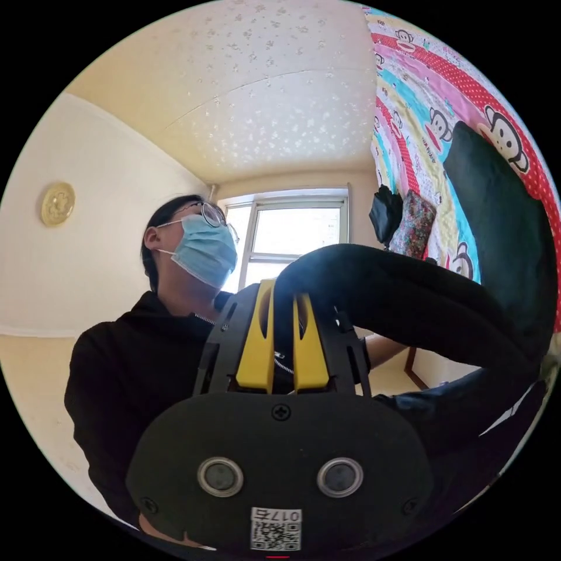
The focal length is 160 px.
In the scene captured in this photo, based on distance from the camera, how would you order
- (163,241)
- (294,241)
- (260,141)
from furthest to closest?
(294,241) > (260,141) > (163,241)

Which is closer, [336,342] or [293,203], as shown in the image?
[336,342]

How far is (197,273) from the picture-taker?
0.880 feet

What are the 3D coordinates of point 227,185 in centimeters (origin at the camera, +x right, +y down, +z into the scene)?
(-76.5, -143.9, 202.2)

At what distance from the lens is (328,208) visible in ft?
5.757

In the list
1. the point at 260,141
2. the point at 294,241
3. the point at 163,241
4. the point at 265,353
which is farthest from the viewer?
the point at 294,241

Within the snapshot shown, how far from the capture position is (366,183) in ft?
4.626

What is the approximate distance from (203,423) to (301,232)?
1.955 metres

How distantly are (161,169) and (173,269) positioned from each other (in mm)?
2188

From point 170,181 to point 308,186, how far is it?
5.664ft

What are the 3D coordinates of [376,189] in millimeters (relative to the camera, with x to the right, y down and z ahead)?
(1017, -1025, 1390)

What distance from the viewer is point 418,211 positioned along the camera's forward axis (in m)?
0.473

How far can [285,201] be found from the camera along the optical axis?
1.901 metres

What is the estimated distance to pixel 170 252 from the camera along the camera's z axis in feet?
0.823

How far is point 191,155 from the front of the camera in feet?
4.634

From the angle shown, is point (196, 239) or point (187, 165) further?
point (187, 165)

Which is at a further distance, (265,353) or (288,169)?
(288,169)

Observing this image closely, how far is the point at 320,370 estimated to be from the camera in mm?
63

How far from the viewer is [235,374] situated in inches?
2.43

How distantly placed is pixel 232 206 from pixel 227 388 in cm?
254.5

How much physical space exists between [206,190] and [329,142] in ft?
6.025

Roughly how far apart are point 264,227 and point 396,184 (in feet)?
5.237

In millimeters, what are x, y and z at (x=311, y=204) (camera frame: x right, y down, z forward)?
(366, -975, 1810)
